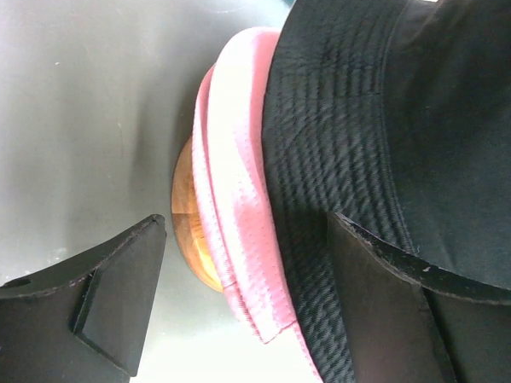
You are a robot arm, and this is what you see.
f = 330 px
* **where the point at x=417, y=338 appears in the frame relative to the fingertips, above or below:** below
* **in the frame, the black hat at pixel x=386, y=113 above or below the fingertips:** above
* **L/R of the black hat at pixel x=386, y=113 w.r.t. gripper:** right
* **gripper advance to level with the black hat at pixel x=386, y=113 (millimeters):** 31
